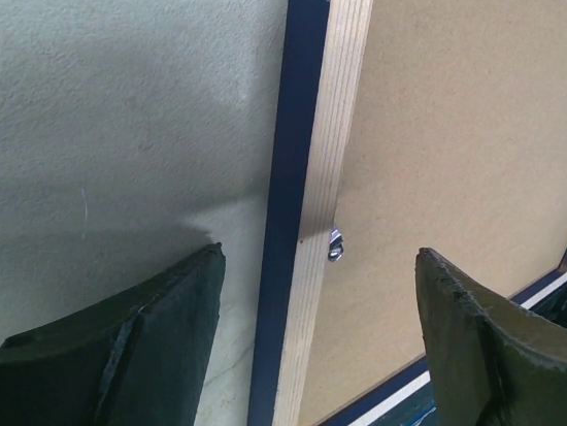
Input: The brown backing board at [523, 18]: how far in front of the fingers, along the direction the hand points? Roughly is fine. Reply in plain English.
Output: 0.11 metres in the pointing direction.
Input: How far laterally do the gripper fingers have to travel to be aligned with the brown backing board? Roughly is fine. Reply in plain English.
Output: Estimate: 0.09 metres to the right.
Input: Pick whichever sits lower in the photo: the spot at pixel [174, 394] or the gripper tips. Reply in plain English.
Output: The spot at pixel [174, 394] is lower in the photo.
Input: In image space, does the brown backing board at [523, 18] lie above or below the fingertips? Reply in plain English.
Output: In the image, the brown backing board at [523, 18] is above the fingertips.
